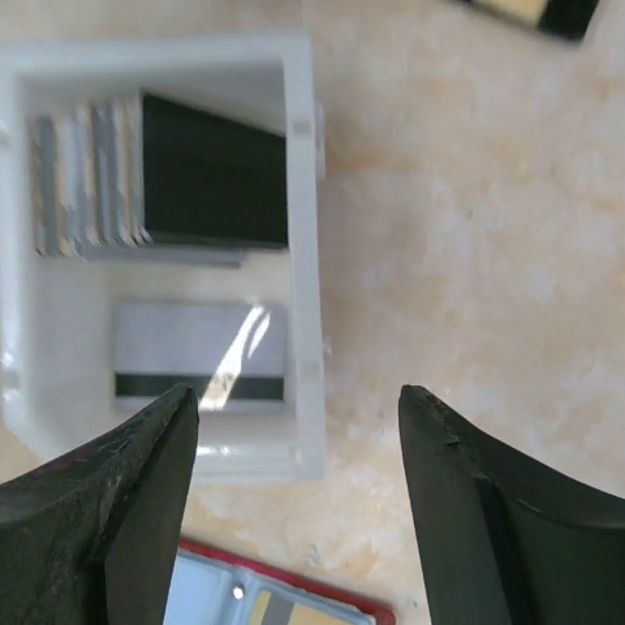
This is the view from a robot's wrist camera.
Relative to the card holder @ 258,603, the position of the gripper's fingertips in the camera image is higher.
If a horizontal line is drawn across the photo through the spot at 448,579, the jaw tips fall above it.
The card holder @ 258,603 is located 193 millimeters from the end effector's fingertips.
